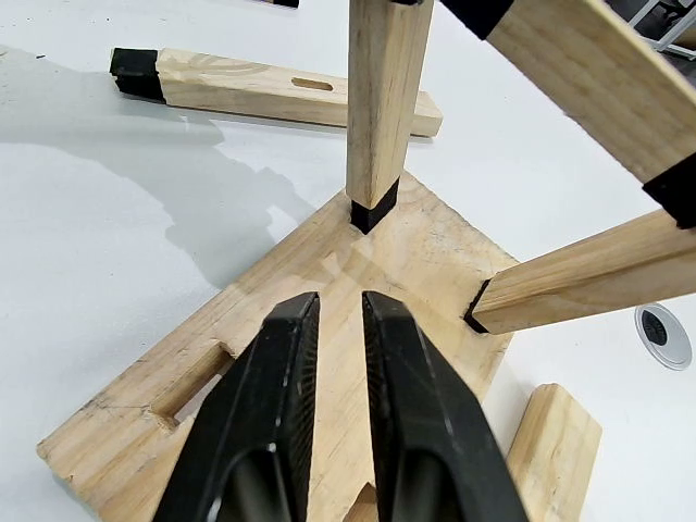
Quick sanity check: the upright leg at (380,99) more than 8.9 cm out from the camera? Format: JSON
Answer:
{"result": true}
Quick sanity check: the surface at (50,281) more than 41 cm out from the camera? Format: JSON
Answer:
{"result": false}
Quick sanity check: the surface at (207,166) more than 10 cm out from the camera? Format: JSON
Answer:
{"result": true}
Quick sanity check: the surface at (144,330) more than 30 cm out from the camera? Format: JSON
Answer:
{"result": false}
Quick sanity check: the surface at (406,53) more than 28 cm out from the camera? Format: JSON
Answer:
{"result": false}
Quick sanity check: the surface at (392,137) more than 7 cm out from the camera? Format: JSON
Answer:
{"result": true}
